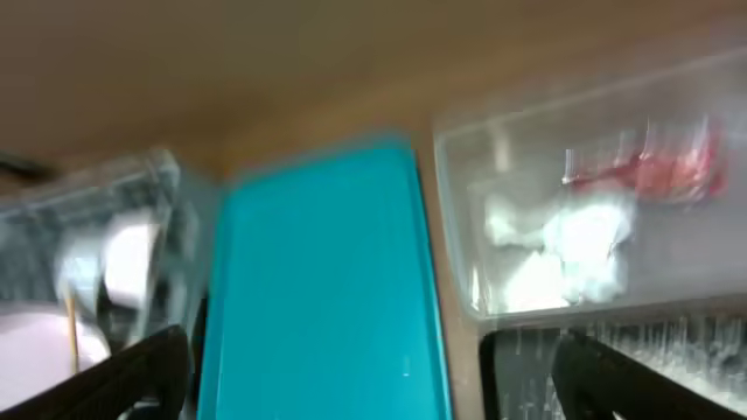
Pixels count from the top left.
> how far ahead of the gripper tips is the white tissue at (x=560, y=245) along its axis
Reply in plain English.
25.2cm forward.
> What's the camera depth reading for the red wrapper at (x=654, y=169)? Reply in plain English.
Maybe 35.8cm.
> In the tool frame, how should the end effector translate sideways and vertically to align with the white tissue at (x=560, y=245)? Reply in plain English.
Shift 18.5cm right and 11.6cm down.
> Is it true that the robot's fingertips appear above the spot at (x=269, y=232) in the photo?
No.
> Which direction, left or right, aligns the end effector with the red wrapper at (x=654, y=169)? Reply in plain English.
Going by the photo, right.
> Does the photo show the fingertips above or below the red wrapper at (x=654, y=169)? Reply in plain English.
In the photo, the fingertips are below the red wrapper at (x=654, y=169).
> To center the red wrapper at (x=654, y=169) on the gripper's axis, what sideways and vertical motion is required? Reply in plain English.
Move 26.9cm right and 4.4cm down.
